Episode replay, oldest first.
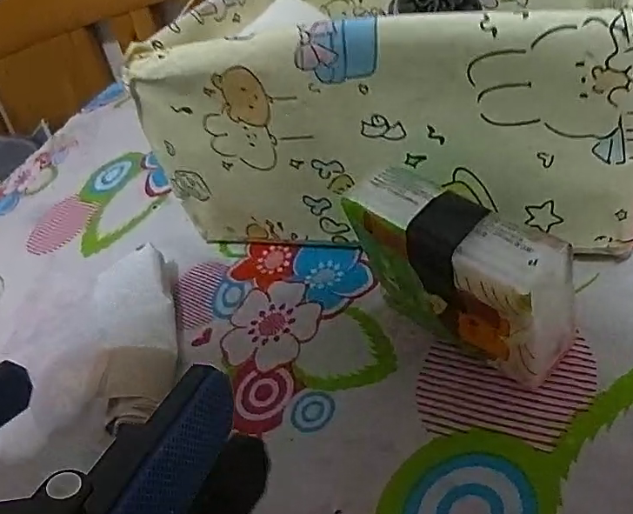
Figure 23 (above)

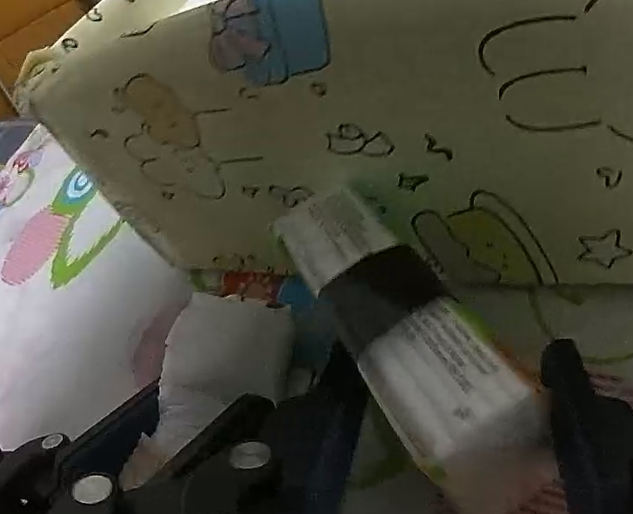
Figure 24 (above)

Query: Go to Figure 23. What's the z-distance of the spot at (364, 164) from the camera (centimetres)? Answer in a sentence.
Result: The camera is 18.6 centimeters from the spot at (364, 164).
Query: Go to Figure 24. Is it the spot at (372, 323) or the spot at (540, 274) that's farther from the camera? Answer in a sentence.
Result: That's the spot at (540, 274).
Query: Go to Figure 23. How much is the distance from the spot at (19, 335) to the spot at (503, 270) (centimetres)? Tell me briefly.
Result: About 24.5 centimeters, straight-line.
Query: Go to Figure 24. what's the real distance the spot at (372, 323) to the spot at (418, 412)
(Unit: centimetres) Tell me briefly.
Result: 2.0 centimeters
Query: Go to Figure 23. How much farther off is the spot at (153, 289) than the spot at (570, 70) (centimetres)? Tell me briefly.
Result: Around 9.0 centimeters deeper.
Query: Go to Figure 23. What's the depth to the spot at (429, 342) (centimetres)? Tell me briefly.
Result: 18.1 centimeters or so.
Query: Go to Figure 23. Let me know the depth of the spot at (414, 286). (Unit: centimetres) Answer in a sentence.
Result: Its depth is about 16.4 centimeters.
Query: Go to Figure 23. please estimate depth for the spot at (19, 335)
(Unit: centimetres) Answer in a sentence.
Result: It's 25.2 centimeters away.
